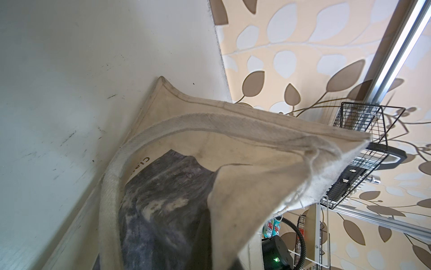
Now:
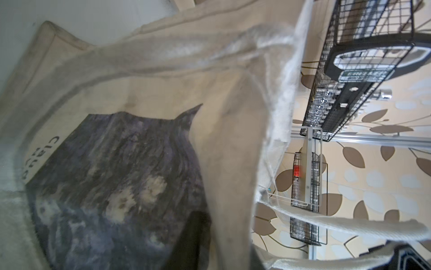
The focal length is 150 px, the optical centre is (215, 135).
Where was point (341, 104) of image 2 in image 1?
[343, 180]
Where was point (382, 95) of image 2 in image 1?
[374, 179]
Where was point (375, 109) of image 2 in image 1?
[370, 189]
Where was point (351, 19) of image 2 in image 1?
[348, 123]
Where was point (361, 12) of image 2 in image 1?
[354, 121]
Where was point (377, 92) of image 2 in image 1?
[370, 176]
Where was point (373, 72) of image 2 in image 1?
[366, 163]
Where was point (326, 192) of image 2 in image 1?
[329, 265]
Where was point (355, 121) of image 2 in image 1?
[354, 197]
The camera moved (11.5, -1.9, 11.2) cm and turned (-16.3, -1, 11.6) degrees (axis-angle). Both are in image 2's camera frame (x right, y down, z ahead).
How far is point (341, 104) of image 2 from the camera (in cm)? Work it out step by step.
Same point in image 1: (343, 180)
Lens distortion: small
With the camera's turn undone = (343, 180) rotated by (16.3, 1, -11.6) degrees = (347, 110)
Parallax in x = 347 − 341 = 6 px, too small to triangulate
Depth by eye ≈ 35.6 cm
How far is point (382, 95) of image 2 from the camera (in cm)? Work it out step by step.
Same point in image 1: (374, 179)
Lens distortion: small
With the camera's turn undone = (374, 179) rotated by (16.3, 1, -11.6) degrees = (379, 103)
Parallax in y = 103 − 95 = 8 px, too small to triangulate
Depth by eye ≈ 30.3 cm
